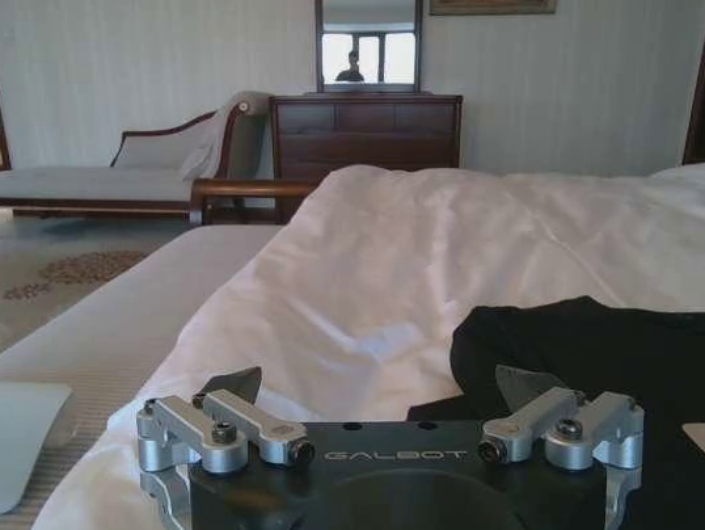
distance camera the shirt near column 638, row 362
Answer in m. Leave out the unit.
0.45

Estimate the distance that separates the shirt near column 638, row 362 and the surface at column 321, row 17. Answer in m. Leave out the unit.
3.41

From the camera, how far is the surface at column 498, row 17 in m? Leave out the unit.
3.33

